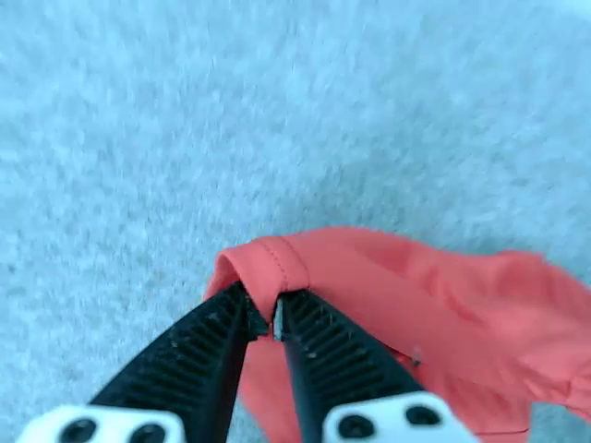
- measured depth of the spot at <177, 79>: 29.7 centimetres
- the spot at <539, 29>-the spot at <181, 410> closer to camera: the spot at <181, 410>
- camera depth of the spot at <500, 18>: 36.2 centimetres
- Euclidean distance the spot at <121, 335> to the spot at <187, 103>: 16.3 centimetres
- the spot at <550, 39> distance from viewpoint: 37.2 centimetres
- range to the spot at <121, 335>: 27.4 centimetres
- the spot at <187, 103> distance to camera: 29.7 centimetres
